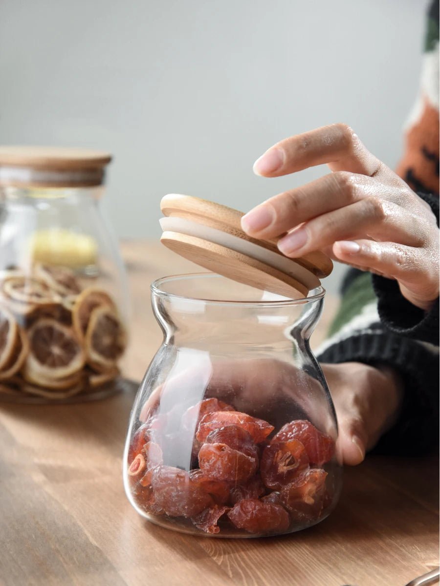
Depth-wise, which is further back, the dried lemon slice seen at column 104, row 339 or the wooden lid seen at column 235, row 248? Use a full sentence.
Looking at the dried lemon slice seen at column 104, row 339 and the wooden lid seen at column 235, row 248, the one further back is the dried lemon slice.
Please verify whether the lens is less than 260 millimeters from the glass jar seen at column 233, row 413.
no
Tell me which of pixel column 373, row 389 and the dried red fruit seen at column 234, row 419 is more distant from the lens. Use a full sentence.
When pixel column 373, row 389 and the dried red fruit seen at column 234, row 419 are compared by camera distance, the farther is pixel column 373, row 389.
depth from camera for the dried fruit pile inside jar seen at column 229, row 472
Use a full sentence.
In this image, the depth of the dried fruit pile inside jar seen at column 229, row 472 is roughly 493 millimeters.
Estimate depth: pixel column 49, row 282. Use a full sentence.
From the lens, pixel column 49, row 282 is about 729 millimeters away.
camera to pixel column 80, row 197 distance pls
Use a full sentence.
In camera coordinates, pixel column 80, row 197 has a depth of 771 millimeters.
Length of the straight line joining the dried fruit pile inside jar seen at column 229, row 472 and the dried red fruit seen at column 234, row 419? Use a full sentence.
The dried fruit pile inside jar seen at column 229, row 472 and the dried red fruit seen at column 234, row 419 are 26 millimeters apart.
